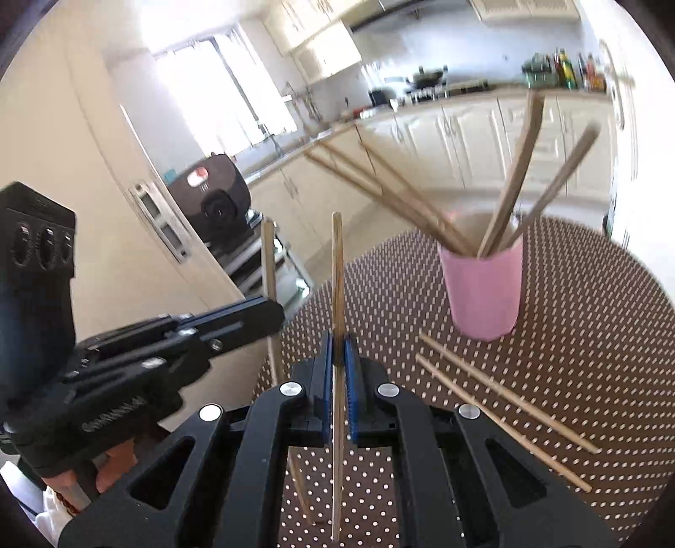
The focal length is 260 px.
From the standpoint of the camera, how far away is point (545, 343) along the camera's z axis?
192 mm

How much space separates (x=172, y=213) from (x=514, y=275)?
42.1cm

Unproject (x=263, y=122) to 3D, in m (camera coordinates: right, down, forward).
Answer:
(-0.661, -1.412, 2.038)

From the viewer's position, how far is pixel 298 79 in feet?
6.697

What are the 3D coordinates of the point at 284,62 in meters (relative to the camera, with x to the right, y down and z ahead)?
(-0.499, -2.096, 1.890)

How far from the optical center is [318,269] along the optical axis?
179.0 centimetres

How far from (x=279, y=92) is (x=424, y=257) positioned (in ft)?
7.920

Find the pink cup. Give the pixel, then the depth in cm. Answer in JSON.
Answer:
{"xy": [484, 290], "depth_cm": 20.0}

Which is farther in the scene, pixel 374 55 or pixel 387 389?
pixel 374 55

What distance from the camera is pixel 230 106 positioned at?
1.803 metres

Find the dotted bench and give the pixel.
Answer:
(591, 320)

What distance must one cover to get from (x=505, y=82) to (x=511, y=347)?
2.085 metres

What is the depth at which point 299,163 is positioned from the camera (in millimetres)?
1657

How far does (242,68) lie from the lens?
1.760 meters

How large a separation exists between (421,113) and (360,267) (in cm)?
164.0

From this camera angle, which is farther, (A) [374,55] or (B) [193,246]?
(A) [374,55]

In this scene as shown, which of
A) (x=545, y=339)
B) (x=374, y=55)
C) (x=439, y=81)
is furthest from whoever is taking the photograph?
(x=374, y=55)

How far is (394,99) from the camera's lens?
1.914m

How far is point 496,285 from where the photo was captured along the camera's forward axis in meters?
0.191
